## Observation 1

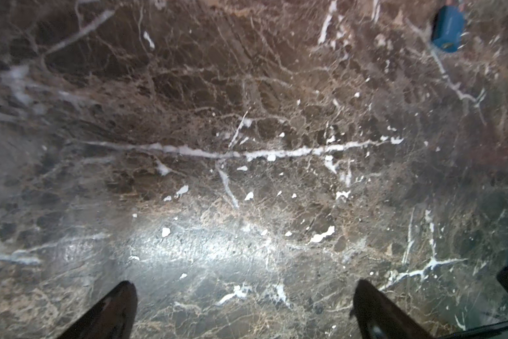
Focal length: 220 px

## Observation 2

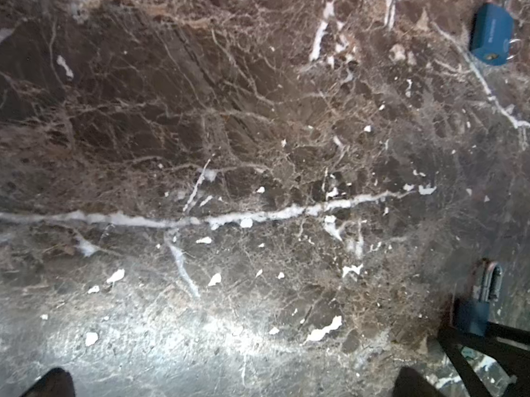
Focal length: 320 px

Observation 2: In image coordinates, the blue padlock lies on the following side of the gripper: right.
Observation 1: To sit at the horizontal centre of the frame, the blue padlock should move left.
